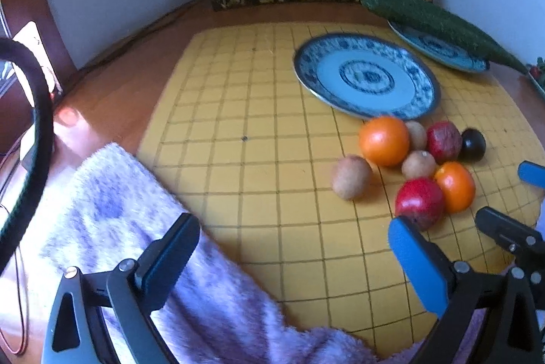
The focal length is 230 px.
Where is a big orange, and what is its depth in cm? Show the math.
Position in the image: (385, 136)
Opposite edges: (384, 115), (384, 166)
Apparent span = 166 − 115 = 51 px
True span ≈ 3.3 cm
Depth = focal length × true span / apparent span = 230 × 3.3 / 51 = 14.9 cm
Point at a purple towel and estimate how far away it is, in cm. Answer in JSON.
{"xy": [221, 325], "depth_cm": 8.6}
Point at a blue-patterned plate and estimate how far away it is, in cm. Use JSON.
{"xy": [366, 76], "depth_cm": 21.3}
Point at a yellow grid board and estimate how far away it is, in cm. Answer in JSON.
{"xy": [246, 148], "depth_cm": 16.5}
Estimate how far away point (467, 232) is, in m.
0.12
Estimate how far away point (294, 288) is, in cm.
10.9
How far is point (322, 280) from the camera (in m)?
0.11
